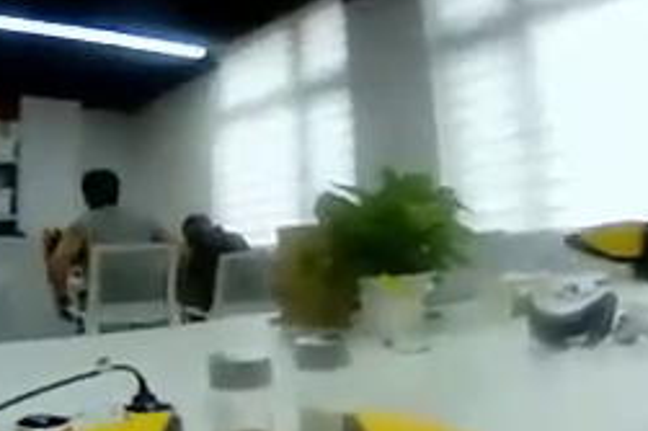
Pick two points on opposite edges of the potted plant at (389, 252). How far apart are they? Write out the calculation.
True size ≈ 31.0 cm
Edges: (346, 282), (459, 206)
Size in pixels = √((459 − 346)² + (282 − 206)²) = 136 px
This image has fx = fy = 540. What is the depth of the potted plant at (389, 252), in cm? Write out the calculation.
Distance from the camera = focal length × true size / size in pixels = 540 × 31.0 / 136 = 123.1 cm
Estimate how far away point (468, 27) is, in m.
2.817
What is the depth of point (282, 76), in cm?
413.3
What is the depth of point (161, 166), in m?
5.493
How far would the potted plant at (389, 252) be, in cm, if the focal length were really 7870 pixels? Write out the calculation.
Distance from the camera = focal length × true size / size in pixels = 7870 × 31.0 / 136 = 1793.9 cm
